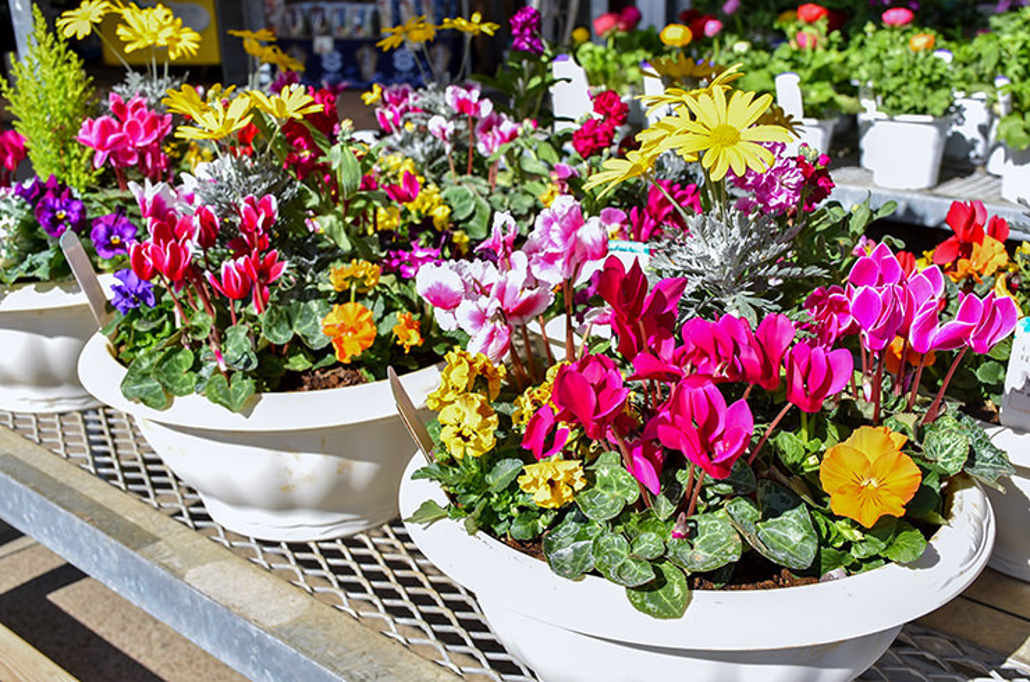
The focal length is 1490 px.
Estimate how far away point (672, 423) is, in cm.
93.5
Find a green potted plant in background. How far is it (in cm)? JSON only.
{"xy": [902, 100], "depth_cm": 206.0}
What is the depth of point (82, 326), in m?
1.502
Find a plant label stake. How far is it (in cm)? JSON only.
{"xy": [86, 277], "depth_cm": 128.7}
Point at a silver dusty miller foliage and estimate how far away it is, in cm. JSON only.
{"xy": [731, 263], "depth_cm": 105.7}
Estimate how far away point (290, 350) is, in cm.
128.1
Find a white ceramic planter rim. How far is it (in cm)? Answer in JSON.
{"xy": [717, 606], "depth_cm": 93.8}
